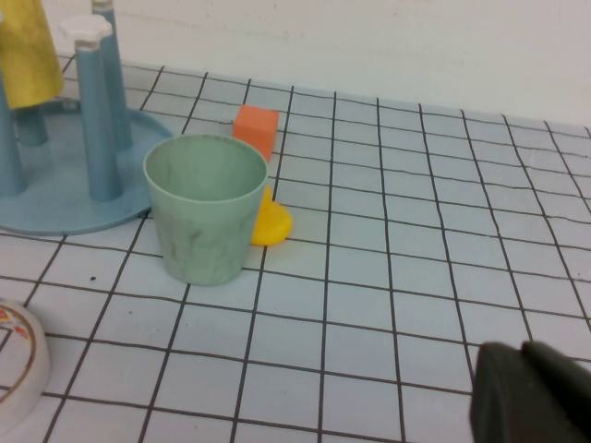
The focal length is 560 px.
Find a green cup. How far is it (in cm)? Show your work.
Location: (206, 179)
Edge pixels: (198, 135), (229, 280)
Apparent span = sqrt((229 - 198)^2 + (280 - 135)^2) = 148 px
True span: about 9.8 cm
Depth = focal length * true span / apparent span = 560 * 9.8 / 148 = 37.1 cm
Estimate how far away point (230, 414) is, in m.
0.300
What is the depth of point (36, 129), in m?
0.431
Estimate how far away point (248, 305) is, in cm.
35.5
